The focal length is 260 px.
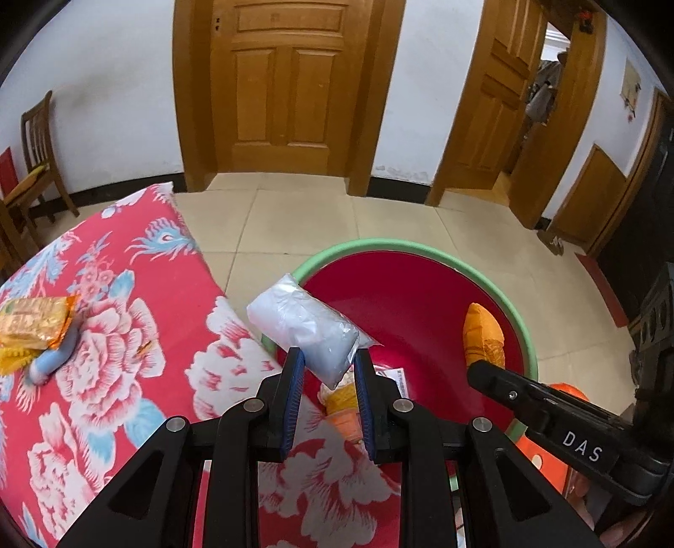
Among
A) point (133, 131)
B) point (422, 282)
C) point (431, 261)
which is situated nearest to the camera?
point (431, 261)

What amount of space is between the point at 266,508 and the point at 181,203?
1413 millimetres

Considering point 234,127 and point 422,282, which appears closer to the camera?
point 422,282

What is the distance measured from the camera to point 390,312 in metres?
0.342

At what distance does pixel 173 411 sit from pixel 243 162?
1506mm

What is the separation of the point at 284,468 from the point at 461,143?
4.731 ft

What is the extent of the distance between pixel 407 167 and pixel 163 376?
1.363m

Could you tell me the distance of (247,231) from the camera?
1.063 metres

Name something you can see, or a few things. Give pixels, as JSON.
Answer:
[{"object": "red flowered tablecloth", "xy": [105, 295]}, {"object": "blue tube", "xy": [52, 357]}, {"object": "orange snack packet", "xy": [33, 323]}]

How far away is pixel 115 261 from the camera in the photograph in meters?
0.188

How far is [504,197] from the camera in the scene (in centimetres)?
173.7

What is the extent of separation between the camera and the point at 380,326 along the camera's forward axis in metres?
0.366

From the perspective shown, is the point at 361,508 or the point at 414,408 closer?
the point at 414,408

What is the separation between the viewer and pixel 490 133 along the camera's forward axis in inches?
51.32

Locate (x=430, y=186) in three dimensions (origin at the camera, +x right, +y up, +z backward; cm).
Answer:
(54.5, 56.2, -127.6)

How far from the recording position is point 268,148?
50.19 inches

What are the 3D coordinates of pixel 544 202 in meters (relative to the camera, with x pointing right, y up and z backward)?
(1.523, 0.612, -1.318)

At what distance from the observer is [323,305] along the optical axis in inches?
5.31
